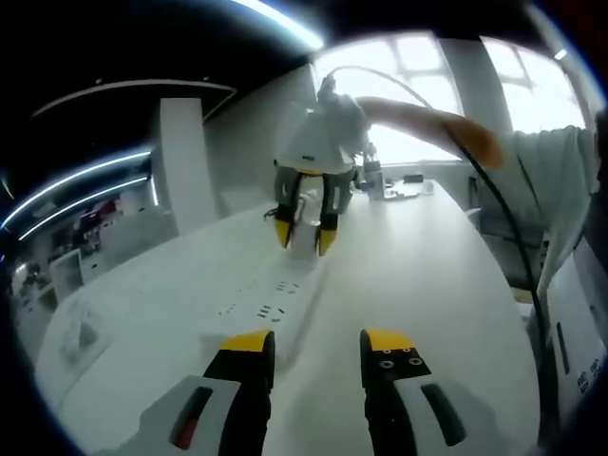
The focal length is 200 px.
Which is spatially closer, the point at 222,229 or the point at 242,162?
the point at 222,229

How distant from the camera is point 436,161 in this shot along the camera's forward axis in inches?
68.46

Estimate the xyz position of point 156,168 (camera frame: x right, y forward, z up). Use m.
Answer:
(-2.185, 2.050, 1.004)

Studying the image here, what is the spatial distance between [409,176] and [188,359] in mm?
1638

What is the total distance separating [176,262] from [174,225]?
7.239ft

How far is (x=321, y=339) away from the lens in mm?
172

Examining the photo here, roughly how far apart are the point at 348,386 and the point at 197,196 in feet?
9.437

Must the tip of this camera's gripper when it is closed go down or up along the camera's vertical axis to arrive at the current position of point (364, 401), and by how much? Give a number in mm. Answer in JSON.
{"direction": "down", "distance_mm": 61}

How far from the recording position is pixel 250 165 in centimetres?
282.4

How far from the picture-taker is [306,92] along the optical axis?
204.0 cm

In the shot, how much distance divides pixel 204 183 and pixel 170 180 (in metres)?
0.542

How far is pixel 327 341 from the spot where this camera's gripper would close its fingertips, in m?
0.063

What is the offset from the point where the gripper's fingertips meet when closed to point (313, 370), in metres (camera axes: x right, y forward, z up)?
(0.003, 0.015, -0.055)

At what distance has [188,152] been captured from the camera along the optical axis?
217.3 cm

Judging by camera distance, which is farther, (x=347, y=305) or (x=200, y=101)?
(x=200, y=101)

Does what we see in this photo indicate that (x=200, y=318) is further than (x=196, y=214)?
No

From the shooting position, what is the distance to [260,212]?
3.361 feet

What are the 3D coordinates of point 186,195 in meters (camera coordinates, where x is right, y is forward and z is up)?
(-1.671, 2.251, 0.600)

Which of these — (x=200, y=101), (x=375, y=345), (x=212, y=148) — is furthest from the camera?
(x=212, y=148)

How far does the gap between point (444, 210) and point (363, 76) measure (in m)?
2.084

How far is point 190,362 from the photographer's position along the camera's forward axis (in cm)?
14.9

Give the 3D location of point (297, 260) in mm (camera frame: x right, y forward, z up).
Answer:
(-22, 298, -30)

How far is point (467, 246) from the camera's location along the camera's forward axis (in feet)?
0.903

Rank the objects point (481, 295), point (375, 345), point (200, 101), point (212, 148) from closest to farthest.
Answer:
1. point (375, 345)
2. point (481, 295)
3. point (200, 101)
4. point (212, 148)

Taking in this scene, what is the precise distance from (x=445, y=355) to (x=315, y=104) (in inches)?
9.33

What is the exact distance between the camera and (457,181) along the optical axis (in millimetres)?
1701

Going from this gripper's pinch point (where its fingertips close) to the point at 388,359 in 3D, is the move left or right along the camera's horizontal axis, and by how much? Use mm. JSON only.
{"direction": "right", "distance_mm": 37}
